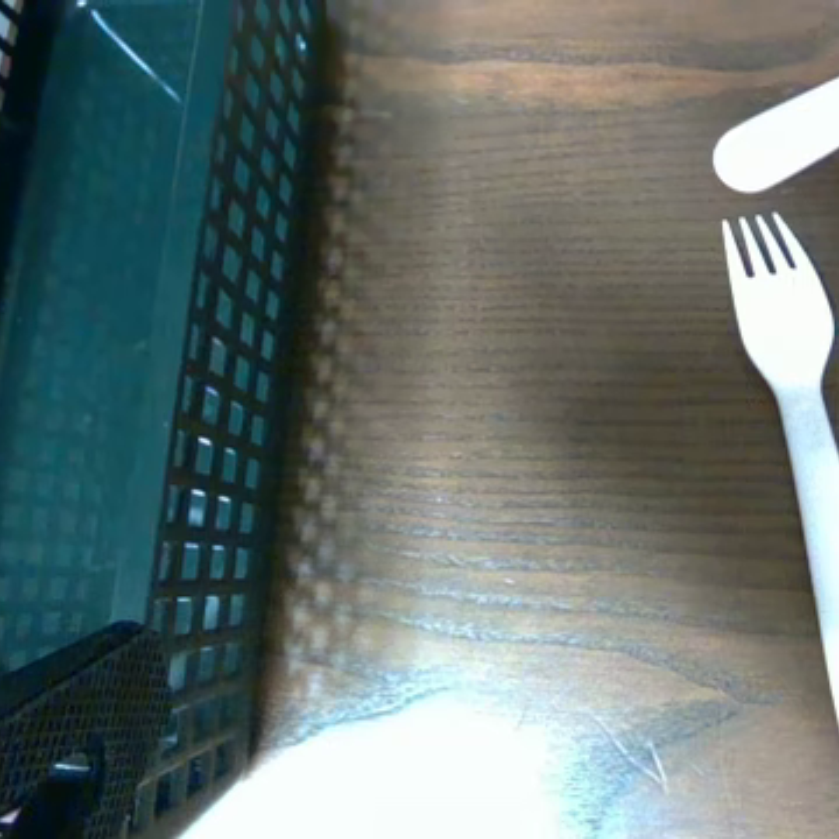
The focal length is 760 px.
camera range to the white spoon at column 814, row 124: 0.23 m
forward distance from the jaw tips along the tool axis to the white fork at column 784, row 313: 0.14 m
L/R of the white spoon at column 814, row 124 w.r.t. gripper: right
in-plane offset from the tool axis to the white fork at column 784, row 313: 0.08 m right, 0.01 m up
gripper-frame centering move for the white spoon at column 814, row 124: 0.09 m right, 0.06 m up
